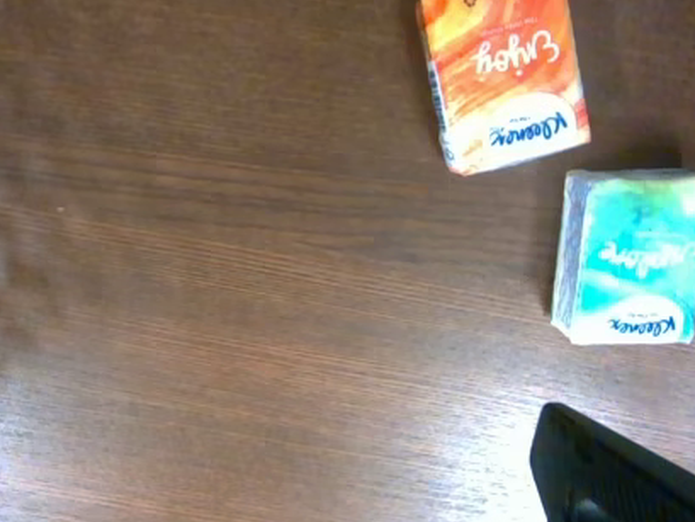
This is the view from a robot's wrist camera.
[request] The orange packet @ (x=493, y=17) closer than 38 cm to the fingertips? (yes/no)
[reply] Yes
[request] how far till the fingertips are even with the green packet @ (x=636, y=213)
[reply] 0.135 m more.
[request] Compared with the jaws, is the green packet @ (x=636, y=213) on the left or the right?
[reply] Pretty sure it's right.
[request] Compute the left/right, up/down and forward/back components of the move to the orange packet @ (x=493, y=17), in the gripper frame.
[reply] It's 0.087 m right, 0.057 m up and 0.157 m forward in the gripper's frame.
